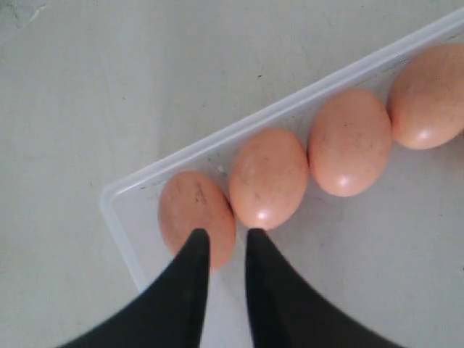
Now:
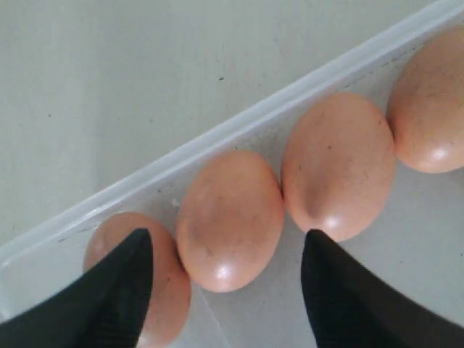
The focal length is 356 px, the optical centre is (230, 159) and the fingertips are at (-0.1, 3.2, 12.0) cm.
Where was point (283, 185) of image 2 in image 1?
[308, 153]
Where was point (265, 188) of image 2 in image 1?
[296, 154]
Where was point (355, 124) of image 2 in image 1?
[364, 110]
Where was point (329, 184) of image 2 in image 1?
[344, 151]
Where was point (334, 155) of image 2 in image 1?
[348, 131]
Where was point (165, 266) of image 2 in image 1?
[220, 208]
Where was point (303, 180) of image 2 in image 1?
[325, 148]
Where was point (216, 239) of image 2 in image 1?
[262, 188]
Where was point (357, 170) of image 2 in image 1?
[365, 143]
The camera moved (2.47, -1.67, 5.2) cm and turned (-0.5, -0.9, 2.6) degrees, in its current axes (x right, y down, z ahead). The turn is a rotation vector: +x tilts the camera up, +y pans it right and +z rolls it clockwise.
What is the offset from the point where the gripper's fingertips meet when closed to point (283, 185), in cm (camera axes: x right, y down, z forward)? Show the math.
Same point in image 1: (308, 153)
Lens distortion: small
Without the rotation = (308, 153) rotated by (0.5, 0.9, -2.6) degrees = (313, 146)
Shift in y = 146 - 185 = -39 px
Pixels from centre = 146 - 159 = -13 px
Depth = (focal length * move down - pixels from centre * move ahead) / shift = (356 * (-1.67) - (-13) * 5.2) / (-39) = (-594.52 - (-67.6)) / (-39) = -526.92 / (-39) = 13.5 cm
Right of the camera = (x - centre x) * depth / focal length = (283 - 230) * 13.5 / 356 = 2.0 cm
Down from the camera = (y - centre y) * depth / focal length = (185 - 159) * 13.5 / 356 = 1.0 cm
From the fingertips = (right, down, depth) - fingertips = (2.0, 1.0, 13.5) - (-0.1, 3.2, 12.0) = (2.1, -2.2, 1.5) cm
Would the fingertips close on that exact spot? no
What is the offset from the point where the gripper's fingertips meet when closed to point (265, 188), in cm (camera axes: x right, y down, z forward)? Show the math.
Same point in image 1: (296, 154)
Lens distortion: small
Without the rotation = (296, 154) rotated by (0.5, 0.9, -2.6) degrees = (301, 148)
Shift in y = 148 - 188 = -40 px
Pixels from centre = 148 - 159 = -11 px
Depth = (focal length * move down - pixels from centre * move ahead) / shift = (356 * (-1.67) - (-11) * 5.2) / (-40) = (-594.52 - (-57.2)) / (-40) = -537.32 / (-40) = 13.4 cm
Right of the camera = (x - centre x) * depth / focal length = (265 - 230) * 13.4 / 356 = 1.3 cm
Down from the camera = (y - centre y) * depth / focal length = (188 - 159) * 13.4 / 356 = 1.1 cm
From the fingertips = (right, down, depth) - fingertips = (1.3, 1.1, 13.4) - (-0.1, 3.2, 12.0) = (1.4, -2.1, 1.4) cm
Would the fingertips close on that exact spot? no
